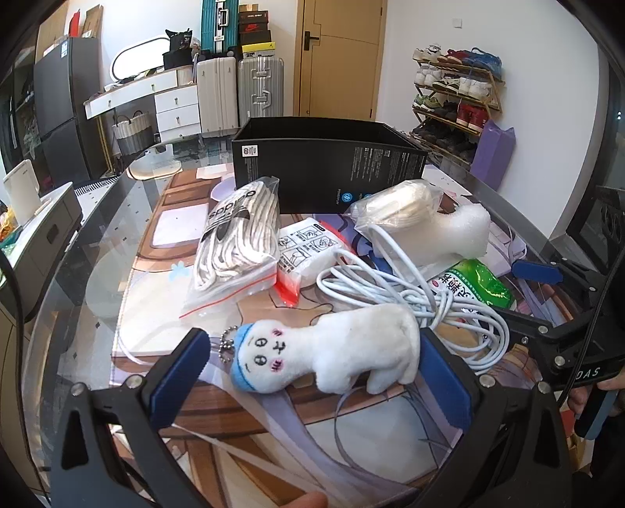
The white plush keychain toy @ <328, 348> appears at a camera distance of 9.5 cm.
The range from the camera to the green pouch @ <477, 283> is 15.3 cm.
Relative to the camera, the open black box @ <328, 160> sits at a depth of 18.7 cm.
The camera's distance to the white packet @ <309, 250> comes out to 15.4 cm.
The estimated depth of the spot at pixel <231, 380> from the camera is 11.1 cm.
The depth of the spot at pixel <204, 404> is 9.9 cm.
The estimated depth of the spot at pixel <459, 247> from the camera is 15.2 cm.
